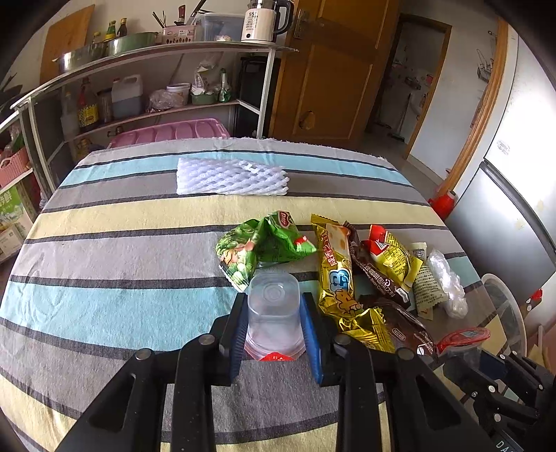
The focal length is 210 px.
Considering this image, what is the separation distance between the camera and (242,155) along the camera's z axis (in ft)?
0.898

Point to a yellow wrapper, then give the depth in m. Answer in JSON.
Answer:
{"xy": [393, 257], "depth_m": 0.164}

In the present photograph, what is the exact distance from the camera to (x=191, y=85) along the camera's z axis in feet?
2.662

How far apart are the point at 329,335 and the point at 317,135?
134.5cm

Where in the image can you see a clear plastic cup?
(273,318)

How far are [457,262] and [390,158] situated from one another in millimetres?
2190

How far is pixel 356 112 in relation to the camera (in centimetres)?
118.4

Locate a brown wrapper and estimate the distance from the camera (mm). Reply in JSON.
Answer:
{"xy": [375, 275], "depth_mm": 147}

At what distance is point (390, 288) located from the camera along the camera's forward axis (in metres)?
0.141

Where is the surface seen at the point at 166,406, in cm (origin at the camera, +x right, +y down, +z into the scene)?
(-6.3, 9.3, 8.3)

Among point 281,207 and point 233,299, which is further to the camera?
point 281,207

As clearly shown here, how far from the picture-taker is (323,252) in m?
0.154

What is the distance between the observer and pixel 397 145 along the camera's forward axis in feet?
7.968

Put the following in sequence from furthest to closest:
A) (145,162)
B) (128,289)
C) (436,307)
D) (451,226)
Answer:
(451,226)
(145,162)
(436,307)
(128,289)

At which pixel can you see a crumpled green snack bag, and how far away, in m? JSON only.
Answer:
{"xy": [261, 243], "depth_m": 0.135}

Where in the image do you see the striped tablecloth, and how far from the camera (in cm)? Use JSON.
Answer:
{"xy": [122, 250], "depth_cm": 14.4}

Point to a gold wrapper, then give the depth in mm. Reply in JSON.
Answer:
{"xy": [337, 271], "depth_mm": 145}

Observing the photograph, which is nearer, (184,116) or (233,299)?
(233,299)

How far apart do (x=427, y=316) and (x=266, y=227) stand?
16.2 cm

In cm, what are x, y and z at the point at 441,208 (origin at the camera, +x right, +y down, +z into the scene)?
(88.8, -18.4, 87.6)

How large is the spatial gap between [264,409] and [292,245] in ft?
0.336

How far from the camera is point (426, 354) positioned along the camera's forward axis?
0.111m

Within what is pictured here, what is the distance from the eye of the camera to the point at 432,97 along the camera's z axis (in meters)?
1.437
